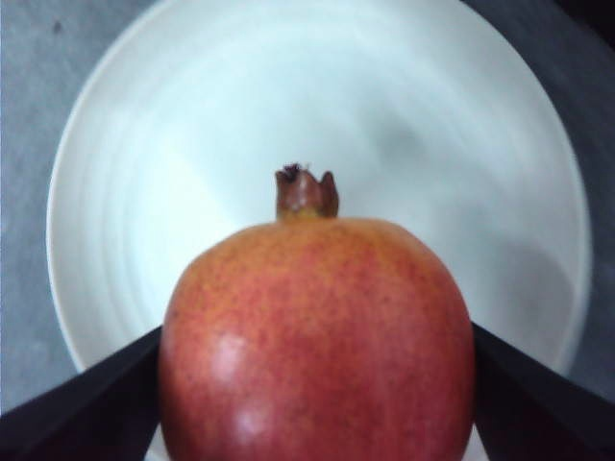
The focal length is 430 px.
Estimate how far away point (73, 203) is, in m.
0.18
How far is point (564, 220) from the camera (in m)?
0.16
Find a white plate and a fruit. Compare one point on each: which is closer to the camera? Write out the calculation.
White plate: at (405, 96), depth ≈ 16.7 cm
Fruit: at (317, 341), depth ≈ 8.0 cm
Comparison: 8.0 < 16.7
Closer to the camera: fruit
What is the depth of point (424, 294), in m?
0.09
